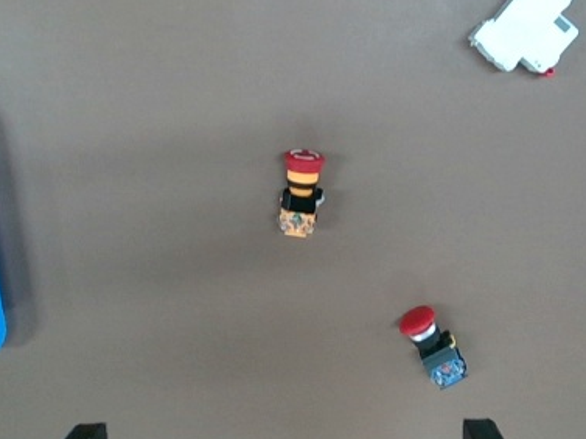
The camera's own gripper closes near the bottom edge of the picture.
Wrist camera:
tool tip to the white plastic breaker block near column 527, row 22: 44.1 centimeters.
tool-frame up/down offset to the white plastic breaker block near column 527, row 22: Up 17.8 centimeters.
